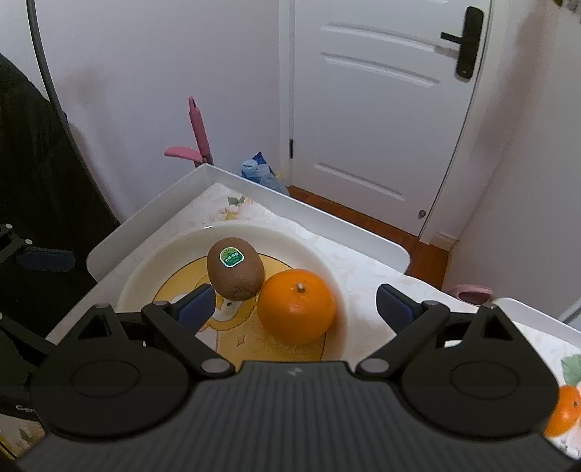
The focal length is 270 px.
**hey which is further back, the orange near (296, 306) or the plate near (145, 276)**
The plate.

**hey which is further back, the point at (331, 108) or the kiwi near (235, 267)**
The point at (331, 108).

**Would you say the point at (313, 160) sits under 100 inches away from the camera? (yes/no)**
Yes.

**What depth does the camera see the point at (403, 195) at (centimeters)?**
119.2 centimeters.

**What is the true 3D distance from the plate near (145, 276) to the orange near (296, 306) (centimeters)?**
14.7 centimeters.

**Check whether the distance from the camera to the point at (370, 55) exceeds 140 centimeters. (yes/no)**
No.

